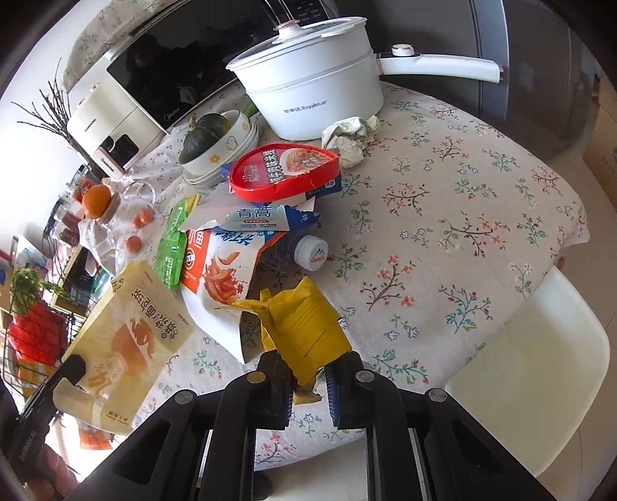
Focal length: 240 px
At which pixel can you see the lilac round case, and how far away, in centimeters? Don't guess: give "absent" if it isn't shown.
absent
Is there a white electric pot in view? True or false?
True
Which lies at the greater depth: the spot at (x=275, y=250) or the blue-and-white torn packet located at (x=262, y=217)? Don't guess: give "absent" if it isn't shown.
The spot at (x=275, y=250)
Find the orange-and-white bag. Give the pixel, then the depth in centimeters. Don't guess: give "absent" if it isn't shown.
(x=219, y=269), 21.3 cm
